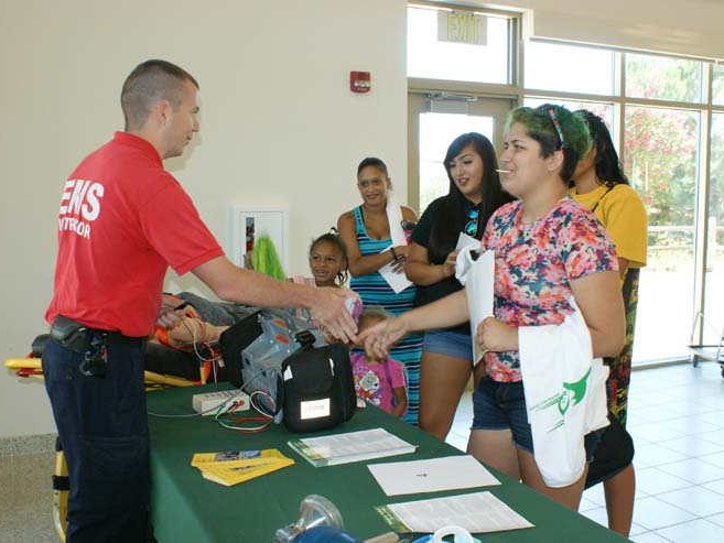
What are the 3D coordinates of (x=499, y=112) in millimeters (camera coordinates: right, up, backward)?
(1194, 1375, -5974)

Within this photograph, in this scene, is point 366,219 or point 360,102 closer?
point 366,219

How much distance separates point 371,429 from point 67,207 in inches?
43.7

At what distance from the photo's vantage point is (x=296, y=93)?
4887 millimetres

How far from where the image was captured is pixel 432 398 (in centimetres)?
287

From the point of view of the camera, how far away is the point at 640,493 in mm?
3706

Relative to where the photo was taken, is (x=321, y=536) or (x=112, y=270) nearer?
(x=321, y=536)

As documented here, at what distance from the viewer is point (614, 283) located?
1.81 m

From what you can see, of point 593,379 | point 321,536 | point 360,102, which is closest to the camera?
point 321,536

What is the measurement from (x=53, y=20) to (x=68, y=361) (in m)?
3.10

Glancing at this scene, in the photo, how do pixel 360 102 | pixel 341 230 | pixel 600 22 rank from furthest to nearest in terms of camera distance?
pixel 600 22 → pixel 360 102 → pixel 341 230

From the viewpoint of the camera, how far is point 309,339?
2.18 m

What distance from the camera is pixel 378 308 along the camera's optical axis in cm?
317

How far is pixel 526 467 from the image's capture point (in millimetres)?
1970

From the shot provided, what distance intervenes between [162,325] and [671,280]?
18.9ft

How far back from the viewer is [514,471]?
211 centimetres

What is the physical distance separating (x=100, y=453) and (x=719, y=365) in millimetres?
6293

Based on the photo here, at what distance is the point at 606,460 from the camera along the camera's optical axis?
231 centimetres

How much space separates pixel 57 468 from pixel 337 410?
1015 mm

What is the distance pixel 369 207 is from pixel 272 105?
1405 millimetres

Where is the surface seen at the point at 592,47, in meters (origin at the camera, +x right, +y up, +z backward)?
(2.07, 2.01, -6.17)

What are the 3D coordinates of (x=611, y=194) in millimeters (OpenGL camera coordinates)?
(969, 300, -2672)

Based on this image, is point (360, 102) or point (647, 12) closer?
point (360, 102)
